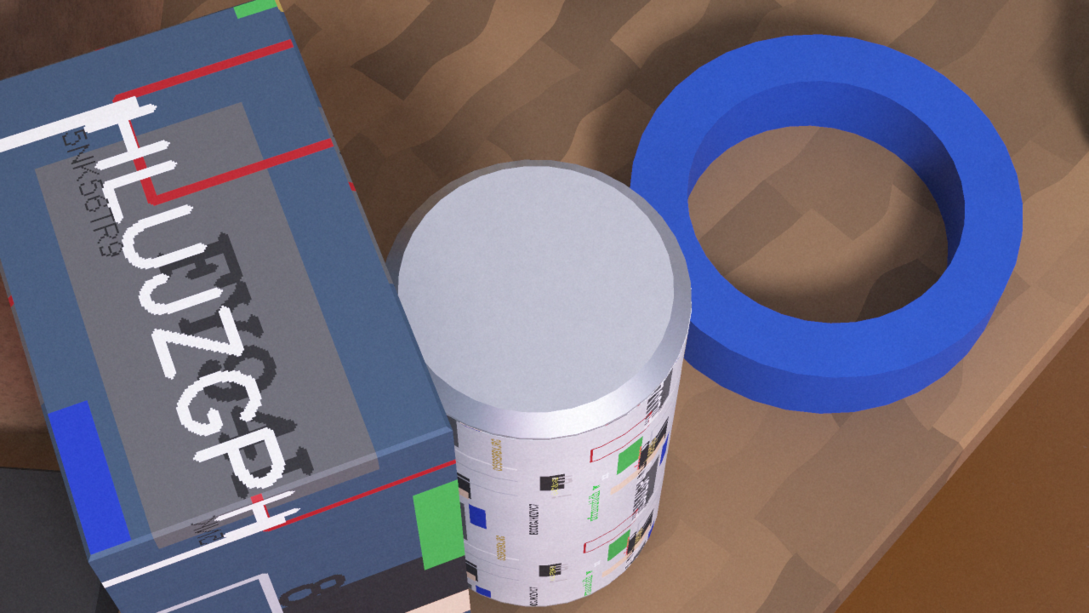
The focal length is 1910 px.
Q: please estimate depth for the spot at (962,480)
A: 124.1 centimeters
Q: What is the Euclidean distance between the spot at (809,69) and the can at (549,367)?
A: 18.4 centimeters
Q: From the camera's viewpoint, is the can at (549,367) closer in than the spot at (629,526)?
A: yes
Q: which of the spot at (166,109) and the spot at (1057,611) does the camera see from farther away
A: the spot at (1057,611)
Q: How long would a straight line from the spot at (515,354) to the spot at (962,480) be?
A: 89.7 centimeters
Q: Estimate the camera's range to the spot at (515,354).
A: 39.4 centimeters
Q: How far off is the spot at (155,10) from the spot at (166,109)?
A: 22.2 centimeters
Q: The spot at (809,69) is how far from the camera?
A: 54.2 centimeters
